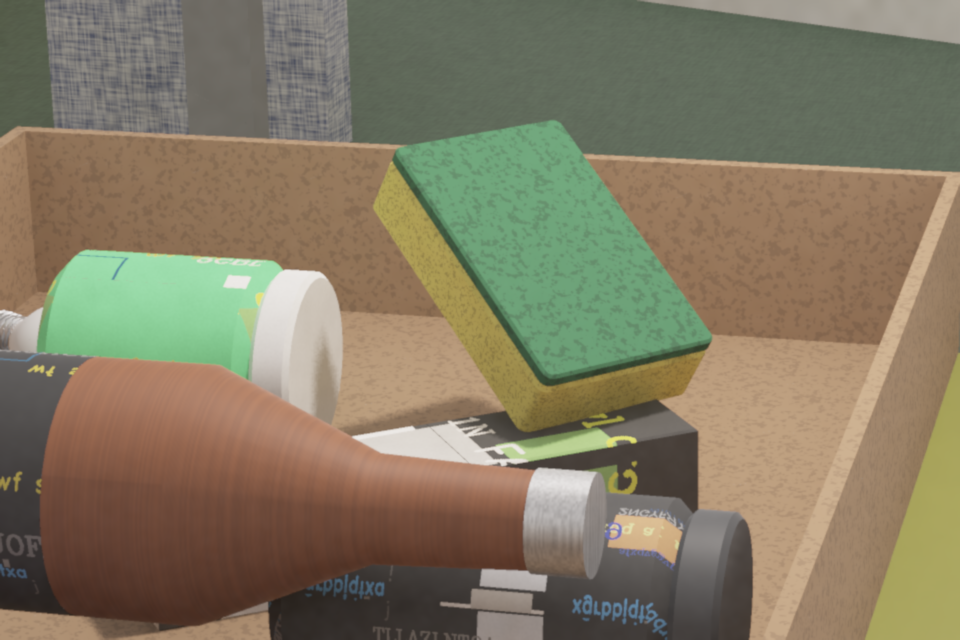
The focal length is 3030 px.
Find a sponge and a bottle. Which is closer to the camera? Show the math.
Sponge: at (540, 274), depth: about 104.6 cm
Bottle: at (239, 497), depth: about 84.5 cm
Compare the depths: 84.5 < 104.6
Closer to the camera: bottle
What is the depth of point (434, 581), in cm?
88.7
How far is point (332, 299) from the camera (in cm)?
111.9
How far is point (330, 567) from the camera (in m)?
0.858
